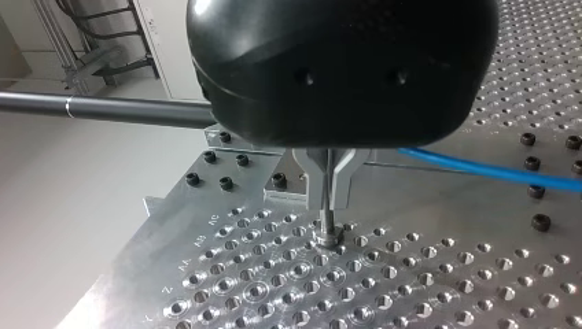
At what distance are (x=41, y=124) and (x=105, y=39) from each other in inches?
20.63

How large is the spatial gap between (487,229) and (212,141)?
23.4 cm

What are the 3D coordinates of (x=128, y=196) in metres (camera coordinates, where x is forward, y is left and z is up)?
(1.521, 0.609, -0.070)

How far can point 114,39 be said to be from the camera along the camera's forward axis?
217.1 cm

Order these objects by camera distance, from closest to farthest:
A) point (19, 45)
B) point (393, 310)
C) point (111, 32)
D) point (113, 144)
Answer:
point (393, 310), point (113, 144), point (111, 32), point (19, 45)

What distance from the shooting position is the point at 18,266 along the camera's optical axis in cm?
132.4

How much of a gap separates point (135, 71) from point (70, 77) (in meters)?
0.338

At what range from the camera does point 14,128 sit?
2028mm

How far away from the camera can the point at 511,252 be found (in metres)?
0.239

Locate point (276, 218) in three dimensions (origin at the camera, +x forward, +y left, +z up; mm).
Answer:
(285, 13, -28)

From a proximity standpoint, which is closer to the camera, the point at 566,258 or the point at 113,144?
the point at 566,258

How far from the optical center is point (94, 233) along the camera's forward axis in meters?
1.397

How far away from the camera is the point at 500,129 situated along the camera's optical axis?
0.334m

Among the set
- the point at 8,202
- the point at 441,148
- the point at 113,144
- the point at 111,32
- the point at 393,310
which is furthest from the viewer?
the point at 111,32

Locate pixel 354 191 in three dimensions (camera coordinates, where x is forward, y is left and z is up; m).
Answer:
(0.297, -0.042, -0.010)

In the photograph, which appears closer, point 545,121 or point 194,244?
point 194,244

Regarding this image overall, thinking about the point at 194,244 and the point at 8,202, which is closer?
the point at 194,244

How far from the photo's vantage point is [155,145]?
1756mm

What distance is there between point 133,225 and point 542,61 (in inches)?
50.91

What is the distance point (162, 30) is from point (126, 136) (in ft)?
1.579

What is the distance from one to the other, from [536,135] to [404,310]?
0.195 metres

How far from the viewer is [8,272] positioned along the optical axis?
1309 millimetres

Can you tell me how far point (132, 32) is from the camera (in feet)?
6.936
